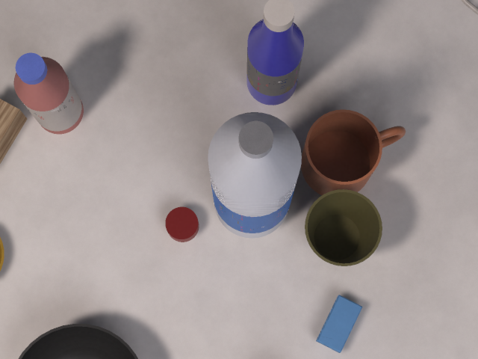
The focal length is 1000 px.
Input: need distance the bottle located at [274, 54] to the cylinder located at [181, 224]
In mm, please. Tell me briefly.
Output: roughly 233 mm
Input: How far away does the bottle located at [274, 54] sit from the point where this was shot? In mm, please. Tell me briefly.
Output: Looks like 1034 mm.
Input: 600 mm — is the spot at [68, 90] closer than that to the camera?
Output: No.
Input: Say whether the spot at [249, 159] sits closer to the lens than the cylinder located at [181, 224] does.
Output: Yes.
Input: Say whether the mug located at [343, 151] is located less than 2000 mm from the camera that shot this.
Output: Yes.
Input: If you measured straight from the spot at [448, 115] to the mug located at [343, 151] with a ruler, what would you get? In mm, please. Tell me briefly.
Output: Estimated: 133 mm.
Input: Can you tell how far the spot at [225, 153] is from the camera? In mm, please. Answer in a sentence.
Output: It's about 911 mm away.
